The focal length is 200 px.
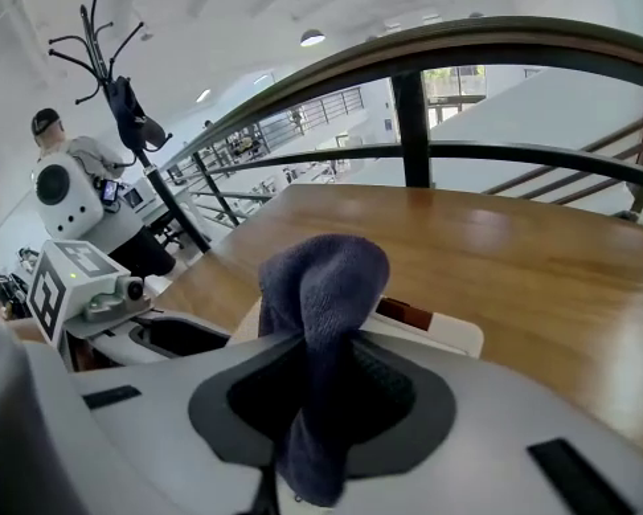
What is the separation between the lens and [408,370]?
6.8 centimetres

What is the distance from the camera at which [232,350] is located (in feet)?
0.263

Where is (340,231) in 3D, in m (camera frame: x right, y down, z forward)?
(0.033, -0.045, 0.343)

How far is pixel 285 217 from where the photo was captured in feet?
1.445

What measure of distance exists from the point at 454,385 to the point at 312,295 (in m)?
0.073

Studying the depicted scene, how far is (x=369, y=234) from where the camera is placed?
31.4cm

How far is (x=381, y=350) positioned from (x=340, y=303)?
0.030 metres

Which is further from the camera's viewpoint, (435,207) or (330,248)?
(435,207)

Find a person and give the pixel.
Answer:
(66,176)

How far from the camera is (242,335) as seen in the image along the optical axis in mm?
150

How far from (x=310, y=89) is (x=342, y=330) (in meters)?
0.539

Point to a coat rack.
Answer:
[106,69]

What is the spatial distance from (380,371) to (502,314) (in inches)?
7.10

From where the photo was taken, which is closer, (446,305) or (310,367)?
(310,367)

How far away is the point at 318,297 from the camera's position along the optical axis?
0.339 ft

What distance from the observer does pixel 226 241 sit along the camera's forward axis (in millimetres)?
445

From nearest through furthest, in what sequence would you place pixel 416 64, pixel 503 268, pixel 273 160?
pixel 503 268 < pixel 416 64 < pixel 273 160

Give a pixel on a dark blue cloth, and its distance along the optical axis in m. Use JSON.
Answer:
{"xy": [319, 326], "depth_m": 0.099}

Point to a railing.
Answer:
(535, 43)

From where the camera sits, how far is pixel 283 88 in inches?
16.80

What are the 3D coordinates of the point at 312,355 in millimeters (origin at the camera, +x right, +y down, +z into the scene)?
(-4, 49, 97)
